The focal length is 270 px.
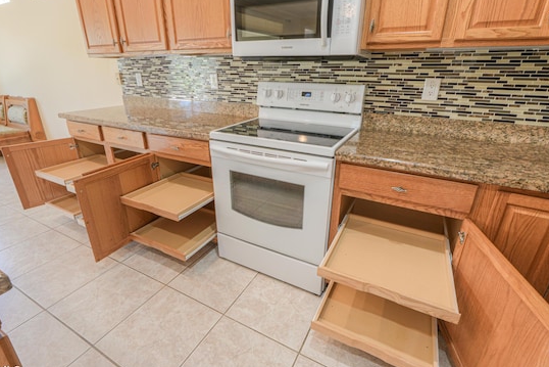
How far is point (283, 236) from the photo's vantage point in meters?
1.50

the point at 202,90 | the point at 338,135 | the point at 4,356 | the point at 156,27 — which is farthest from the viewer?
the point at 202,90

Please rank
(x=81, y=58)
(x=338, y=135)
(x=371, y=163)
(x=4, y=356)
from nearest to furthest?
(x=4, y=356), (x=371, y=163), (x=338, y=135), (x=81, y=58)

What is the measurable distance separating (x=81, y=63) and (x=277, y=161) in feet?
9.45

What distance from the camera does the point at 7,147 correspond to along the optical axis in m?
1.77

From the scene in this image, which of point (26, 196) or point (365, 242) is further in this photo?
point (26, 196)

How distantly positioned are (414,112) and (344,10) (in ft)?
2.25

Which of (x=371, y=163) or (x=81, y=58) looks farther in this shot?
(x=81, y=58)

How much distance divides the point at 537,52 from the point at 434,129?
515 mm

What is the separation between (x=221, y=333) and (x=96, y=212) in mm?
977

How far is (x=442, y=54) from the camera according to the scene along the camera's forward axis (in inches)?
53.6

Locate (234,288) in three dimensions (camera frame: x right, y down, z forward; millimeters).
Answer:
(-242, 625, 1624)

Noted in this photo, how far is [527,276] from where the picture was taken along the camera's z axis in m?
1.02

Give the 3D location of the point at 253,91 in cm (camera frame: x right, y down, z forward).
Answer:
(-16, -69, 195)

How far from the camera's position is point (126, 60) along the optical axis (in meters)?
2.47

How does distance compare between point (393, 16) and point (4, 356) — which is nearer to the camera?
point (4, 356)

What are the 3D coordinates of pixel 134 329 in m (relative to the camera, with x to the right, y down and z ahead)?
(-0.71, 0.73, 1.38)

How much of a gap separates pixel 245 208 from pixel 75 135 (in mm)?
1724

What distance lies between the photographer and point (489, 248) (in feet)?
2.90

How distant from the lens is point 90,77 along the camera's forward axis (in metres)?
2.83

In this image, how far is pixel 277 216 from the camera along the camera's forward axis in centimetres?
150

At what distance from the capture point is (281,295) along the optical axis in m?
1.58

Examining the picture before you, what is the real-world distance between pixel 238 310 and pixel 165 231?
76 centimetres
